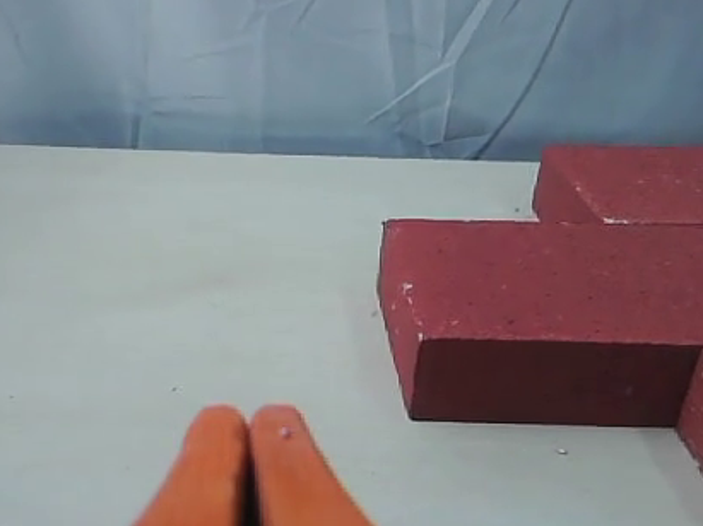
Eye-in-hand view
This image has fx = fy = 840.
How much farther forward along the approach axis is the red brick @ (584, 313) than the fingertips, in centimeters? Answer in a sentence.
Along the gripper's pointing direction, the red brick @ (584, 313) lies ahead of the fingertips by 26.6 cm.
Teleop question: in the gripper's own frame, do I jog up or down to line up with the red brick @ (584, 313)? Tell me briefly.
Move down.
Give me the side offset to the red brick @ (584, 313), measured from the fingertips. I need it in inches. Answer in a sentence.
The TCP must translate sideways to align with the red brick @ (584, 313), by 6.4 in right.
